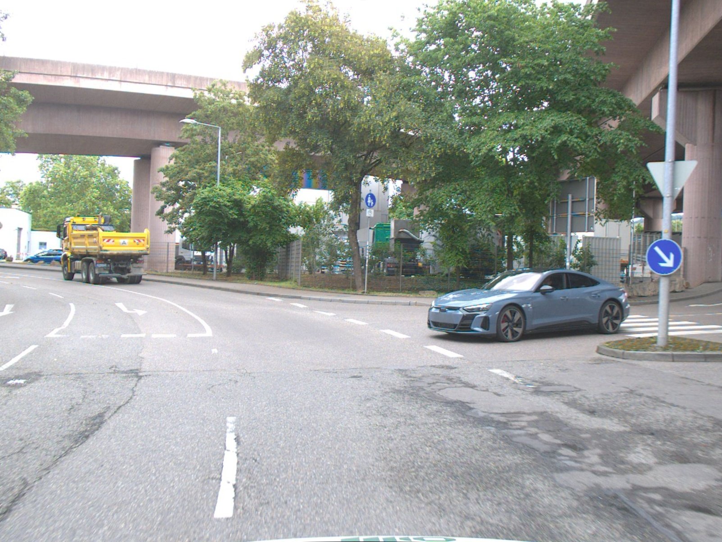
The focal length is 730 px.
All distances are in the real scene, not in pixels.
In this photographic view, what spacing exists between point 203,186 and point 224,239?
8262 mm

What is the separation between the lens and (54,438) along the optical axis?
6.54 m

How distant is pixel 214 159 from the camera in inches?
1871

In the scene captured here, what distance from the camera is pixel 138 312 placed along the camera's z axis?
72.0 ft

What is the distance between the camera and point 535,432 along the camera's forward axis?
6750 mm

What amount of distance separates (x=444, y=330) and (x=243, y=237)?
26.8 m

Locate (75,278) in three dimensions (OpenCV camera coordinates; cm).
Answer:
(-1592, 36, 4055)

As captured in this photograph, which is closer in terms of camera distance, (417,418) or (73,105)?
(417,418)

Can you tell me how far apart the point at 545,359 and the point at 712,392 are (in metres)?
3.08

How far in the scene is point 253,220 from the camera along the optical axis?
128ft

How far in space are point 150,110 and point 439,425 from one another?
4941cm

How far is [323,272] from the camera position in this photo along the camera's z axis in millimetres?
35461

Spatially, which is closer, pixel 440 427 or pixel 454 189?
pixel 440 427

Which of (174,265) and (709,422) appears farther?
(174,265)

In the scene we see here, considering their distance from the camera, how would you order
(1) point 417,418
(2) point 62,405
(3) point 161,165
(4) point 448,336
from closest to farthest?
(1) point 417,418
(2) point 62,405
(4) point 448,336
(3) point 161,165

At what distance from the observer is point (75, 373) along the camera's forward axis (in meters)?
10.2

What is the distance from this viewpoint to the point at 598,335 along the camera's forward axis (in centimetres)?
1551

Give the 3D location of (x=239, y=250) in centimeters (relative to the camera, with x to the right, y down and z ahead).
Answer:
(-703, -113, 4225)

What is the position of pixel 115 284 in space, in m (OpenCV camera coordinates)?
(-12.82, 0.68, 38.12)

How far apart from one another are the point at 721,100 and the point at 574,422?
37298mm

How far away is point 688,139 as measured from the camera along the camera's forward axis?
39213 mm

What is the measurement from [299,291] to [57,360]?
825 inches

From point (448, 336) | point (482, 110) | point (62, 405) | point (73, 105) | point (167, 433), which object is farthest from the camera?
point (73, 105)
